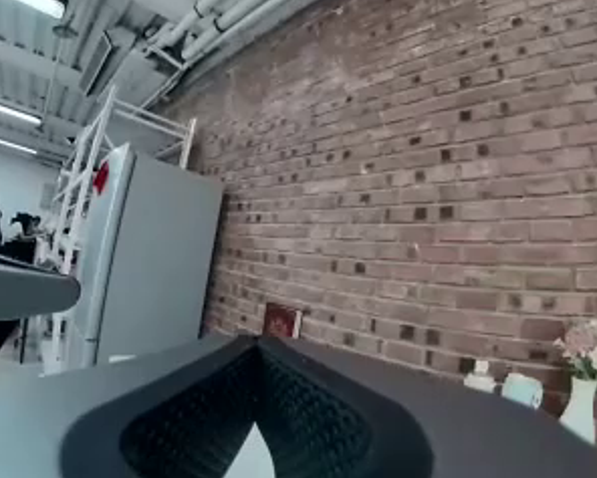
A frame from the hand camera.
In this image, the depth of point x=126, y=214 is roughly 1.119 m.
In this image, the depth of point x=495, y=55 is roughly 0.747 m.
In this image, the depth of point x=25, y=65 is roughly 2.226 m.
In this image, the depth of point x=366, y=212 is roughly 1.014 m.
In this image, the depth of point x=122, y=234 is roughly 1.112 m.
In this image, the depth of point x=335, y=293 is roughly 1.047 m.
